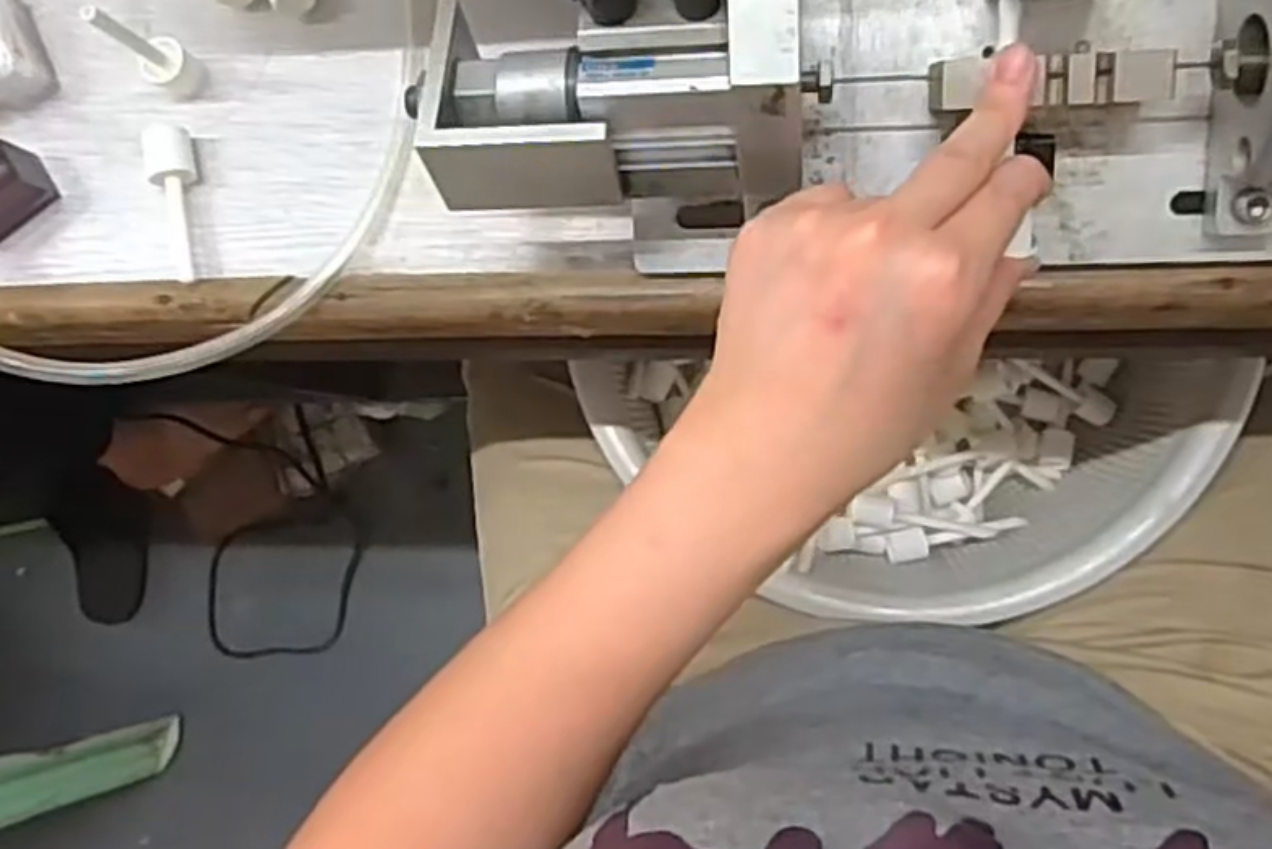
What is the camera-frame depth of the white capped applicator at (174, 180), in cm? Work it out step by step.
Opposite edges: (162, 123), (194, 280)
Real size across the view ≈ 6.5 cm
Size in the image = √((194 - 162)² + (280 - 123)²) = 160 px
Focal length ≈ 1060 px
Depth = focal length · real size / size in the image = 1060 · 6.5 / 160 = 43.1 cm
